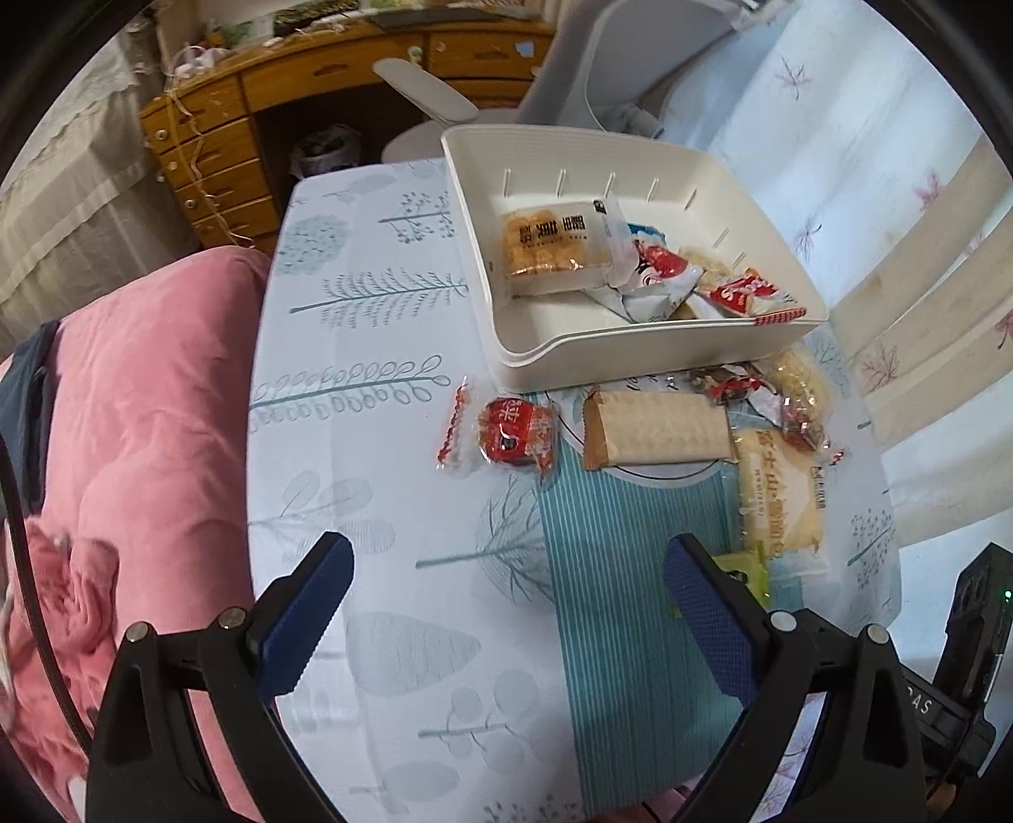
The red snack at (516,434) lies at roughly 24 cm from the camera.
The red snack at (516,434) is approximately 5 cm in width.
Relative to the camera, the table at (379,443) sits at a depth of 26 cm.
distance from the white bin at (633,354) to the beige cracker pack at (655,427) is roughly 6 cm
